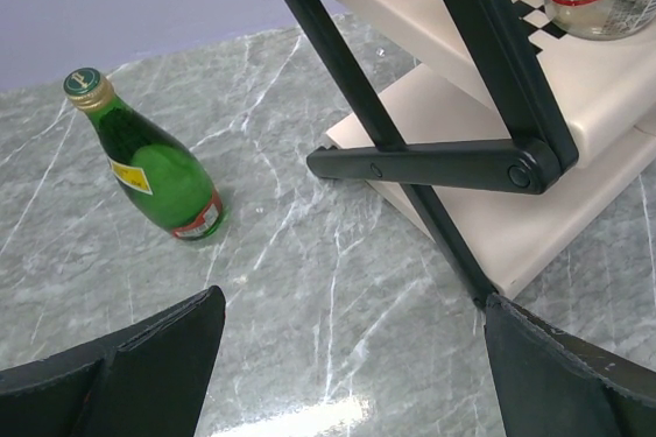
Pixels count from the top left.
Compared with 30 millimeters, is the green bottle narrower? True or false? false
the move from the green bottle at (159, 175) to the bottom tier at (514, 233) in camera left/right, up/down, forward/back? right 302 millimeters, down 47 millimeters, forward 36 millimeters
